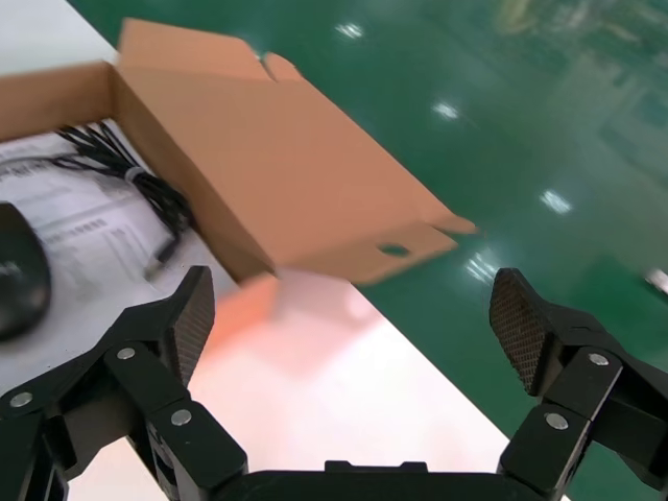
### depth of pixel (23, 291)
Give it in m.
0.246 m

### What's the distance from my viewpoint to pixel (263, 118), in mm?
389 mm

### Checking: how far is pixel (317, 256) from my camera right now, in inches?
11.4 in

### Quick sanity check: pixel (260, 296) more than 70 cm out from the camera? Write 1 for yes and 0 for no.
0

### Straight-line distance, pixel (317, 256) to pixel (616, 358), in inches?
8.1 in

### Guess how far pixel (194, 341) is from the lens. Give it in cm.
12.7 cm

